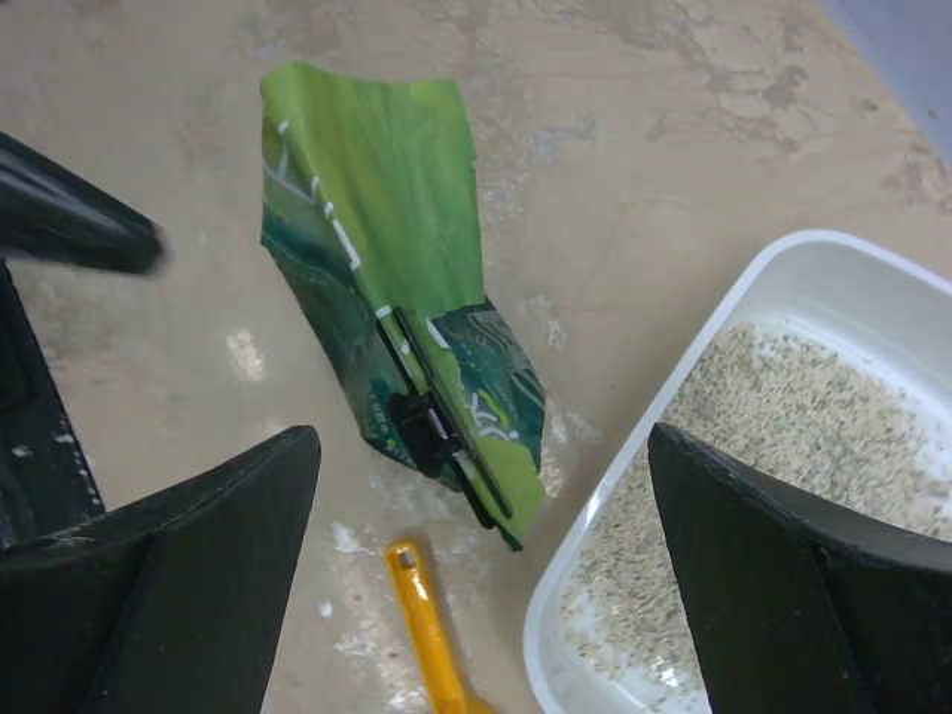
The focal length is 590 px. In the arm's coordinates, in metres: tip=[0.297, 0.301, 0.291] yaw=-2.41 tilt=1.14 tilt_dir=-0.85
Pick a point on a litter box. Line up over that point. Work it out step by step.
Litter box: pixel (824, 286)
Where the gripper would land: (479, 467)
Offset right in the image ≈ 0.243 m
Offset up in the image ≈ 0.138 m
Image right, in the arm's axes = (cos(yaw), sin(yaw)) = (cos(-2.41), sin(-2.41)) = (-0.744, -0.668)
Image up, in the arm's axes = (-sin(yaw), cos(yaw)) = (0.668, -0.744)
Move = offset right · image right + offset up · image up = 0.243 · (-0.744, -0.668) + 0.138 · (0.668, -0.744) = (-0.089, -0.265) m
New position = tip + move = (0.297, 0.301) + (-0.089, -0.265) = (0.208, 0.036) m
Length of the move = √((-0.089)² + (-0.265)²) = 0.280 m
Lined up already (within 0.02 m)? 0.280 ≥ 0.02, so no
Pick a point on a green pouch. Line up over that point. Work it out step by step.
Green pouch: pixel (372, 219)
Where the gripper would land: (479, 467)
Offset right in the image ≈ -0.049 m
Offset up in the image ≈ 0.113 m
Image right, in the arm's axes = (cos(yaw), sin(yaw)) = (cos(-2.41), sin(-2.41)) = (-0.744, -0.668)
Image up, in the arm's axes = (-sin(yaw), cos(yaw)) = (0.668, -0.744)
Move = offset right · image right + offset up · image up = -0.049 · (-0.744, -0.668) + 0.113 · (0.668, -0.744) = (0.112, -0.051) m
New position = tip + move = (0.297, 0.301) + (0.112, -0.051) = (0.409, 0.250) m
Length of the move = √(0.112² + (-0.051)²) = 0.123 m
Lined up already (within 0.02 m)? 0.123 ≥ 0.02, so no
